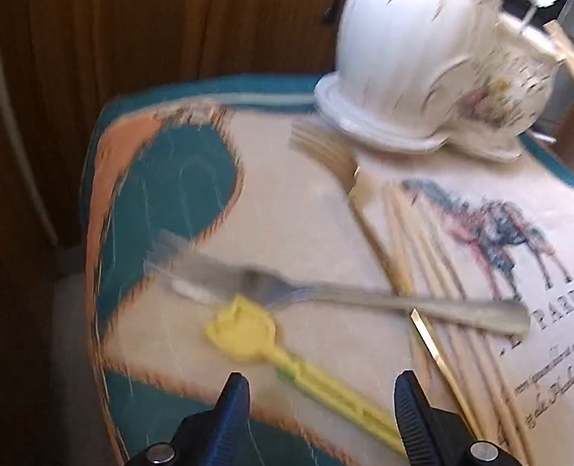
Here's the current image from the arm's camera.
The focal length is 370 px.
Which one's further back, the spot at (173, 464) or the spot at (101, 217)? Reply in plain English. The spot at (101, 217) sits farther back.
Which one is less deep in the scene, the spot at (171, 358) or the spot at (261, 284)? Reply in plain English. The spot at (171, 358) is nearer the lens.
Measured from the camera, is the spot at (58, 302) farther than the spot at (522, 460)? Yes
Find the depth of the spot at (129, 340). Reply in plain English. 13.5 cm.
what is distance between the spot at (522, 460) and the spot at (171, 358)
Reply in plain English. It's about 16.2 cm.
